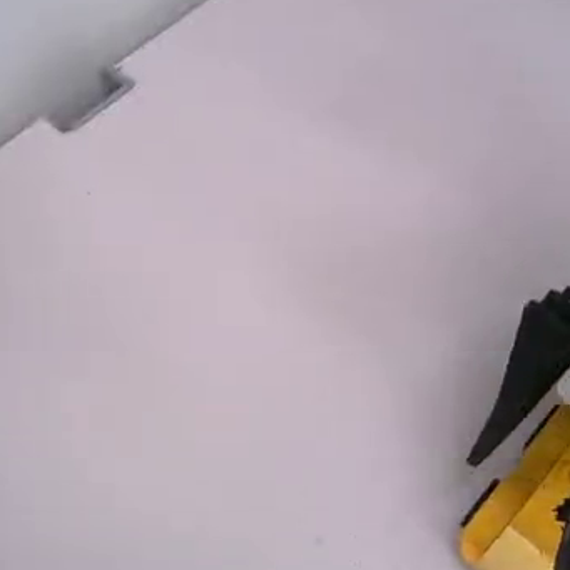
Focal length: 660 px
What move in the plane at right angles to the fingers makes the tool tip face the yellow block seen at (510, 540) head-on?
Translate 108 mm right and 126 mm down.

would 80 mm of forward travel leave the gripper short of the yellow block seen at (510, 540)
Yes.

